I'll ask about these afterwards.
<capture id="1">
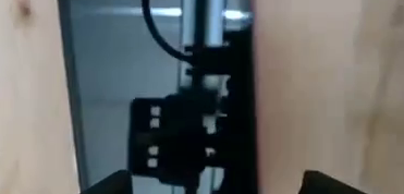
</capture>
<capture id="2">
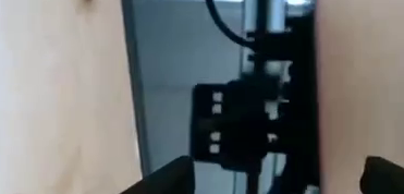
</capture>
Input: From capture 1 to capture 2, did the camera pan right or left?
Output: left
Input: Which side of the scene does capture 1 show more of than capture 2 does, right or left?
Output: right
